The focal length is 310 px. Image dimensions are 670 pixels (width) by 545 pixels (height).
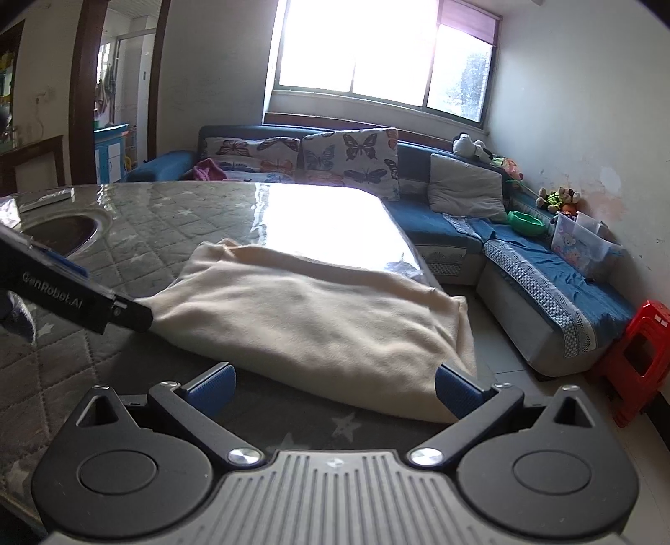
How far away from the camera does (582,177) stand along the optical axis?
4.876 ft

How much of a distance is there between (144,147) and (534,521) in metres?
4.77

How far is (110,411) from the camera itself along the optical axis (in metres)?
0.07

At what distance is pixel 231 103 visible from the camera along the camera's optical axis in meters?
1.72

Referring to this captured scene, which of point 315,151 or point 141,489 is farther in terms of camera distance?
point 315,151

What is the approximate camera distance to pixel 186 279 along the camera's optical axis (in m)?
0.26

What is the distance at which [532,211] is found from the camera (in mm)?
1790

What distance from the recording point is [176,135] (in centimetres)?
174.1

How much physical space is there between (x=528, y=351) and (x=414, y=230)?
803 mm

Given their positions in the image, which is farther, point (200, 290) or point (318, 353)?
point (200, 290)

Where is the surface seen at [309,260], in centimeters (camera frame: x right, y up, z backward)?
(-2.5, 2.9, -30.9)

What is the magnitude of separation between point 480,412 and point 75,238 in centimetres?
53.0

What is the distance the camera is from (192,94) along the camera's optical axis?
1622 millimetres

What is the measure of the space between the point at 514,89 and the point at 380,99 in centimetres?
128.0

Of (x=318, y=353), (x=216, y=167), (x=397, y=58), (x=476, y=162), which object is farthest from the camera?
(x=397, y=58)

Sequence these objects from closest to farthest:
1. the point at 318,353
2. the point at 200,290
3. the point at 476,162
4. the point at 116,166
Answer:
the point at 318,353
the point at 200,290
the point at 476,162
the point at 116,166

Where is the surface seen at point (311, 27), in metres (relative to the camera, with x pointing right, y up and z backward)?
(-0.204, 2.299, -2.002)

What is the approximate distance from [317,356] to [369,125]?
2.47 meters

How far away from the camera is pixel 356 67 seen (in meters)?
2.26

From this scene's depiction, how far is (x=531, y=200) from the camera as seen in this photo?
184.3 cm

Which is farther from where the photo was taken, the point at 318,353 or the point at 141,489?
the point at 318,353

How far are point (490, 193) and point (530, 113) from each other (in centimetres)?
95.3

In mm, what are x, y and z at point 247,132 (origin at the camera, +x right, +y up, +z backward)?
(-553, 999, -1737)
